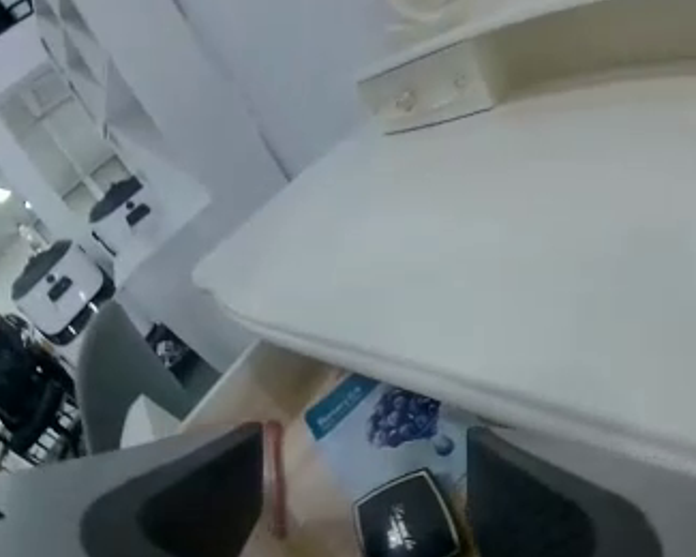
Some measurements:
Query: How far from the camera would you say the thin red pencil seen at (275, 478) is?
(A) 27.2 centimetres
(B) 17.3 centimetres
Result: (A)
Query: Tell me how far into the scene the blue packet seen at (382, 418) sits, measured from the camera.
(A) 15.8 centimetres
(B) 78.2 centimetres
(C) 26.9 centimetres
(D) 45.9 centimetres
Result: (C)
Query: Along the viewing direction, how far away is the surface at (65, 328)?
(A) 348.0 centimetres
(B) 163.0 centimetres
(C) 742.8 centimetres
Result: (B)
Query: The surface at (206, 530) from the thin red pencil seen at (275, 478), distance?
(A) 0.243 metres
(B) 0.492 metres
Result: (A)
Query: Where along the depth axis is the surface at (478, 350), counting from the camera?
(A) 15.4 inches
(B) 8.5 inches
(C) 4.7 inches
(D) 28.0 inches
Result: (C)
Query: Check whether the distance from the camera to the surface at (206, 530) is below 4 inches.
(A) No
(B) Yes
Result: (B)
